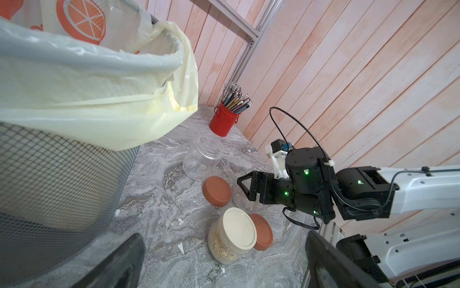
Need the left-right offset of the terracotta lid @ [216, 188] wrt the fingertips.
(A) 25 mm left (B) 25 mm right
A
Would the terracotta lid @ [216, 188] remain out ahead of the end effector after it moves 200 mm forward?
(A) No (B) Yes
B
Tool tip moves 180 mm along its heading. Still short of the jar @ [203, 155] afterwards?
(A) Yes (B) No
A
left or right for the jar @ [203, 155]
(A) left (B) right
A
